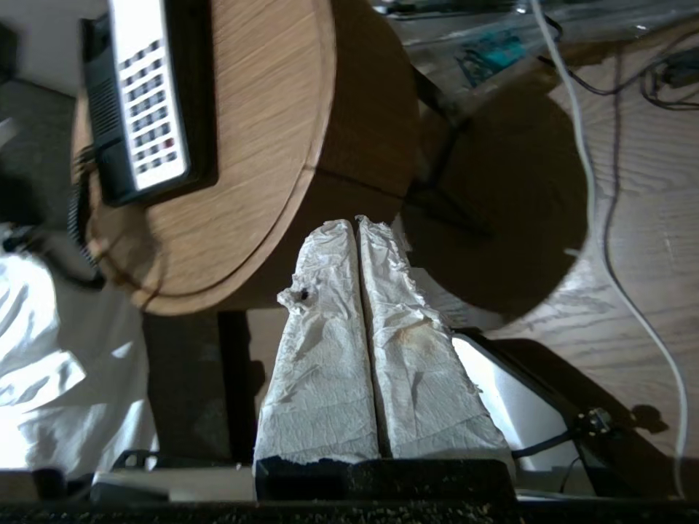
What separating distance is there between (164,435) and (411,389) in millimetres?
994

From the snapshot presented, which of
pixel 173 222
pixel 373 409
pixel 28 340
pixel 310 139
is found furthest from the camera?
pixel 28 340

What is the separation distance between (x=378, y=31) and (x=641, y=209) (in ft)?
1.970

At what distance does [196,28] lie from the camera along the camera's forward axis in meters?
0.402

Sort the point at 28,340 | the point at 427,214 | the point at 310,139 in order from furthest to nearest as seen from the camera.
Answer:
the point at 427,214 > the point at 28,340 > the point at 310,139

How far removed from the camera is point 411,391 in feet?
0.255

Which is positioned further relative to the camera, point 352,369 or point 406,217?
point 406,217

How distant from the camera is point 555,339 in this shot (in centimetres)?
84.8

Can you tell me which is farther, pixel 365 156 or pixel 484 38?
pixel 484 38

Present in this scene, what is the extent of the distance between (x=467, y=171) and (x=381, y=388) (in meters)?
0.917

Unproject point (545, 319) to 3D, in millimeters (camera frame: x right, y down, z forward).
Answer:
(345, 101, 857)

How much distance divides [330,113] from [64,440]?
752 mm

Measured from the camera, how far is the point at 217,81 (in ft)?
1.357

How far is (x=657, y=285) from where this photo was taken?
0.774 m

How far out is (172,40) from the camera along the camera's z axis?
1.279 ft

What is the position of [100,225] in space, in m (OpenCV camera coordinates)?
(-0.293, -0.043, 0.527)

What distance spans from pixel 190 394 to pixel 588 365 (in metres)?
0.781

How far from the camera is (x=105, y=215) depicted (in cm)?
52.1

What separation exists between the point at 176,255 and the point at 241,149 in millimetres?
130

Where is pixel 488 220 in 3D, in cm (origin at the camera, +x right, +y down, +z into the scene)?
(26.3, -7.9, 91.8)

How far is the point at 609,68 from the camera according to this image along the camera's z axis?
2.676 feet

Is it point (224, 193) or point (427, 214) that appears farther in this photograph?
point (427, 214)

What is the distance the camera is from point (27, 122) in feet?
2.554
